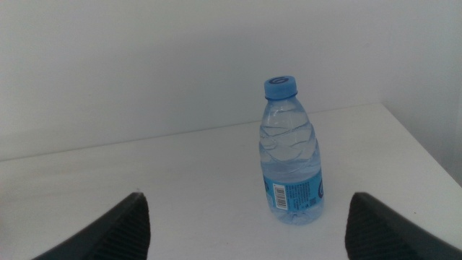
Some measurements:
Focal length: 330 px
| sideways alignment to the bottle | 5.2 cm right. |
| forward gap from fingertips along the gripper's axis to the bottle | 20.2 cm. |
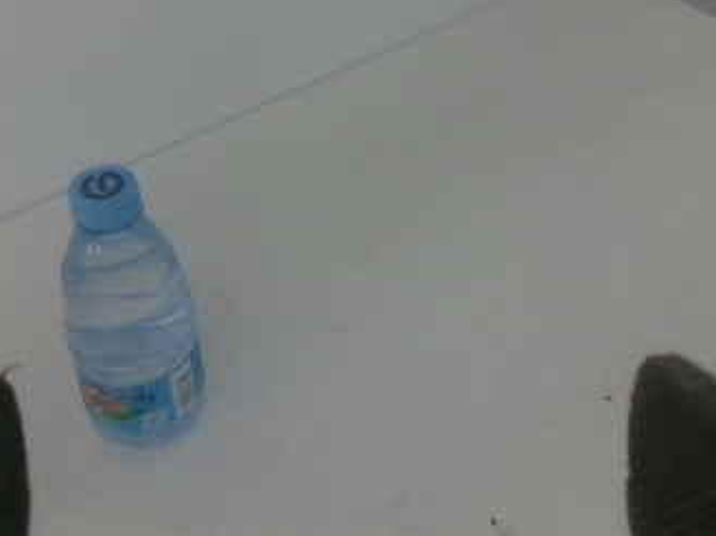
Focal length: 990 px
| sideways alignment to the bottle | 8.2 cm left. |
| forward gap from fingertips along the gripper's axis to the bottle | 31.5 cm. |
